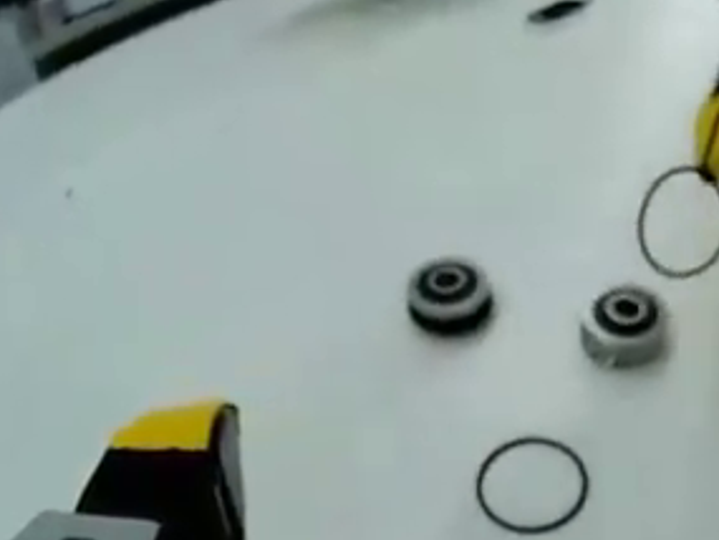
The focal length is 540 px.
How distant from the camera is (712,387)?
7.85 inches

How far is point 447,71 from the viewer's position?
0.532 metres

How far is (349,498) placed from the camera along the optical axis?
0.212 metres

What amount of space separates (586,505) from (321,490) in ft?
0.348

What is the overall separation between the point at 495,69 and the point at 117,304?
0.424 meters

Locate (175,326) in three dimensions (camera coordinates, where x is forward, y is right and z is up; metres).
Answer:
(0.313, -0.113, -0.038)

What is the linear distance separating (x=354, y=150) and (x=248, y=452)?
0.271 m

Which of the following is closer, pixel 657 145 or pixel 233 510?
pixel 233 510

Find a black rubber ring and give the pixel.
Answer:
(684, 220)

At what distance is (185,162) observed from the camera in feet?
1.573

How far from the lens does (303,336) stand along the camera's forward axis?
28.7cm

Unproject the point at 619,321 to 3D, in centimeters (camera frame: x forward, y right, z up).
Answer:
(22.0, 11.4, -2.7)

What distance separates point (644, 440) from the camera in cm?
19.4

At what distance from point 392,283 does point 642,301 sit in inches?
5.37

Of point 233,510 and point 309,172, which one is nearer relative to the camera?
point 233,510

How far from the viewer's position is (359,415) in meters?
0.243

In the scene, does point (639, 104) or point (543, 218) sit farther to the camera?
point (639, 104)

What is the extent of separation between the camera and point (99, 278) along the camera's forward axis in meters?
0.364
